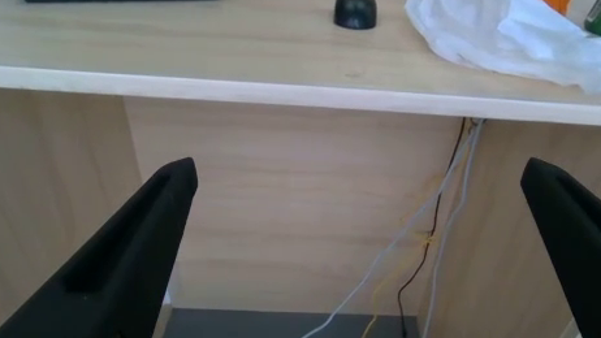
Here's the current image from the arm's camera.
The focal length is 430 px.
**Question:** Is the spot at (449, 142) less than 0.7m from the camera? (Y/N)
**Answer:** N

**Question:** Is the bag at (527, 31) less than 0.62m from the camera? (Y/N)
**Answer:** Y

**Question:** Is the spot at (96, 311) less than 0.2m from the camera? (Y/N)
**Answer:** Y

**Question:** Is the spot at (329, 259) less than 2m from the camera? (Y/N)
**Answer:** Y

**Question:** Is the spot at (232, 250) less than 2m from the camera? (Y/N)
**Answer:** Y

